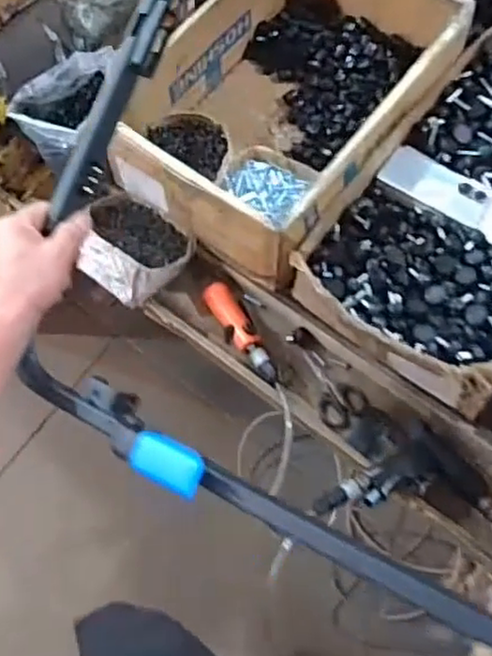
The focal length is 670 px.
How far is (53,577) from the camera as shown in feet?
4.50

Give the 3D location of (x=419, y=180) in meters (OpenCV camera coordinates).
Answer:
(0.259, -0.224, 1.004)

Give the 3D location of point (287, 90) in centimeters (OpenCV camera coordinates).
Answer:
(7.2, -42.1, 115.2)

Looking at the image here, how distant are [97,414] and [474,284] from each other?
0.58m

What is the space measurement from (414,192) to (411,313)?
196 millimetres

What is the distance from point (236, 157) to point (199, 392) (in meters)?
0.77

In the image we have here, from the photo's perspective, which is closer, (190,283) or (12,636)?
(190,283)

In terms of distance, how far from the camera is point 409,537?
1.51 metres

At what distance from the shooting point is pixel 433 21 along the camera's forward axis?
3.597ft

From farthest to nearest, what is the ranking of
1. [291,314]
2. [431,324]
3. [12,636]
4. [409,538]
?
[409,538] → [12,636] → [291,314] → [431,324]

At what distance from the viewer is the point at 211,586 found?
60.86 inches

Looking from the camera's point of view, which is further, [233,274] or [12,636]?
[12,636]

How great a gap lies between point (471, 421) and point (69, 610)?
0.90 m

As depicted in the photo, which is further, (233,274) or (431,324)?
(233,274)

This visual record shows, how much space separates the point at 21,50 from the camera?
0.98 m

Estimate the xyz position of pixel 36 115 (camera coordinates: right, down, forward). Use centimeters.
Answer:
(-34.0, -34.4, 103.5)

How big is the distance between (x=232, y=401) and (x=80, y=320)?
422 millimetres

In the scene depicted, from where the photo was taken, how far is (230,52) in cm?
114.7

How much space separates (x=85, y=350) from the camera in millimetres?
1616

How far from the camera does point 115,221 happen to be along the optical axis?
1026mm

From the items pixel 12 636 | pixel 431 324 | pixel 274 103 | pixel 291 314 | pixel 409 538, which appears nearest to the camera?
pixel 431 324

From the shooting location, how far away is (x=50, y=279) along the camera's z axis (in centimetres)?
59.2

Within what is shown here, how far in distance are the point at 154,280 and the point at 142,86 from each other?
318mm
